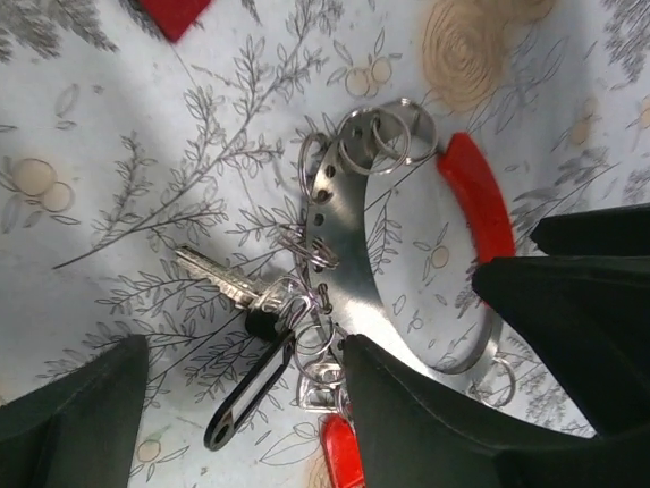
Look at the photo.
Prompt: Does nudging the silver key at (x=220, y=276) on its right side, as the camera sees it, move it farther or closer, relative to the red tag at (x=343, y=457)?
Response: farther

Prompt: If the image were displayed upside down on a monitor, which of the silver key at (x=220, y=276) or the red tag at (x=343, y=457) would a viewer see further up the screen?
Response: the red tag

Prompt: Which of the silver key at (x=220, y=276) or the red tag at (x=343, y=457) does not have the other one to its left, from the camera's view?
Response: the silver key

